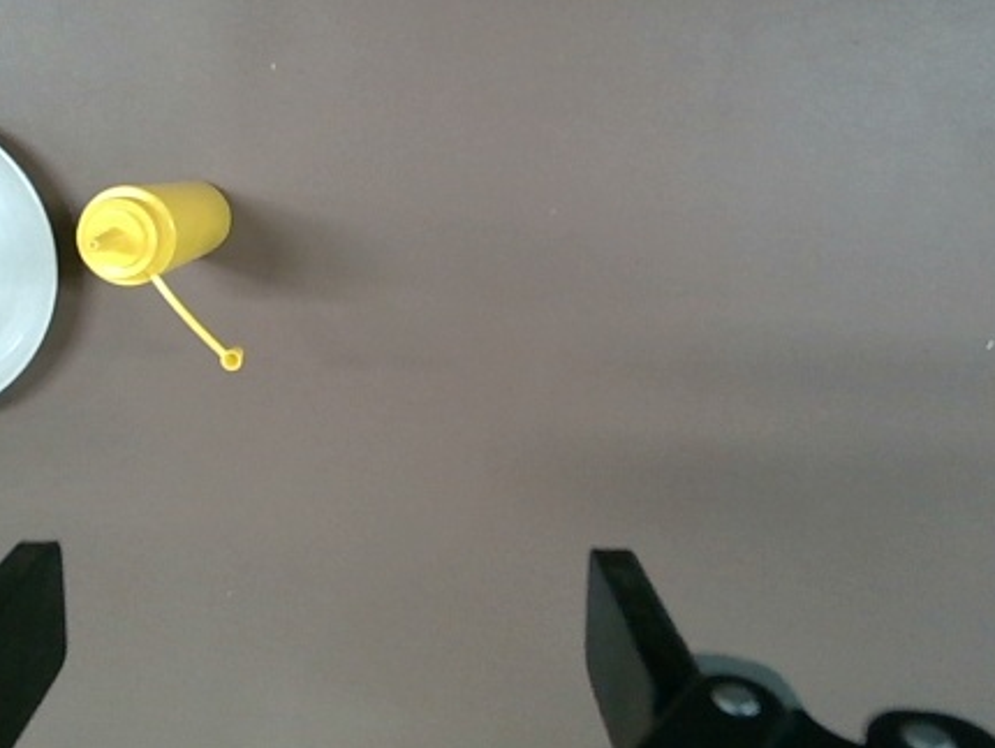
Distance from the jaw tips to the yellow squeeze bottle at pixel (142, 232) along the approach axis (mm)? A rough figure will do. Say it as you would aloud.
two hundred fifty-eight millimetres
what's the in-plane offset to the yellow squeeze bottle at pixel (142, 232) from the tool tip's line
Measure in mm. A rough figure will do. Say it as you would aloud.
left: one hundred two millimetres, up: thirty-five millimetres
